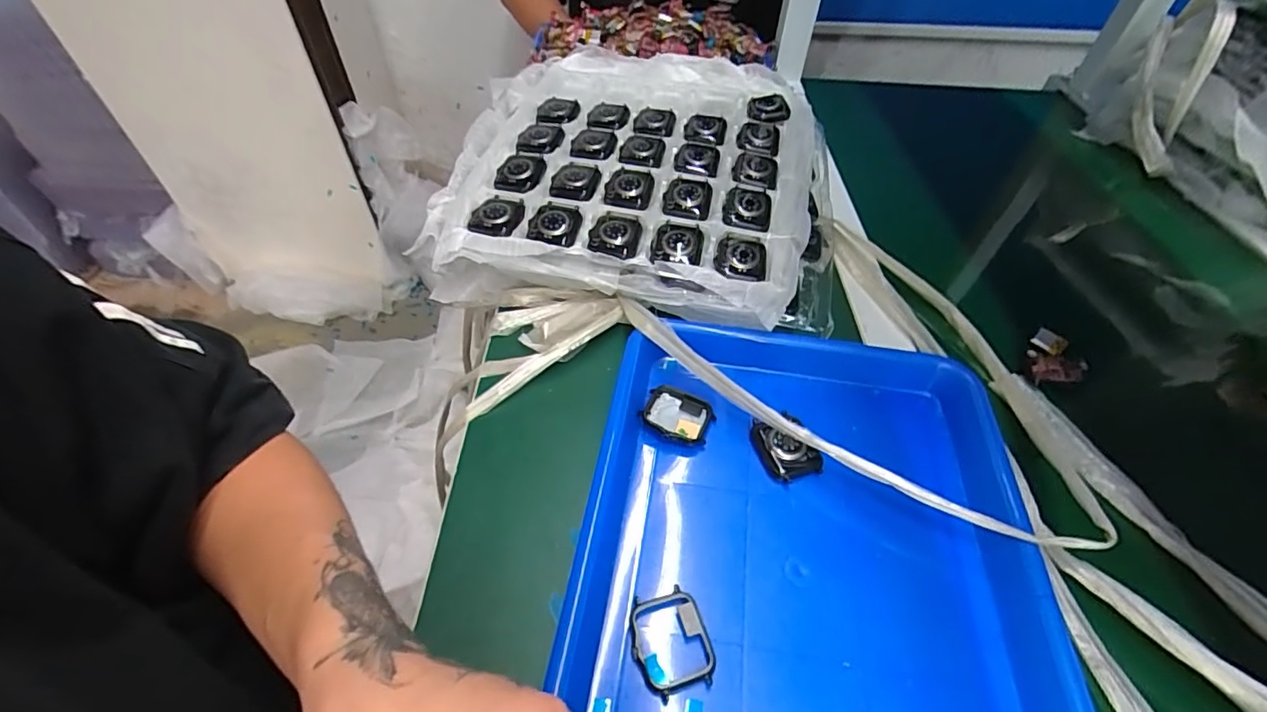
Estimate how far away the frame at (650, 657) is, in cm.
28.1
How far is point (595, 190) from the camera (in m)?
0.48
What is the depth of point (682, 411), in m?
0.36
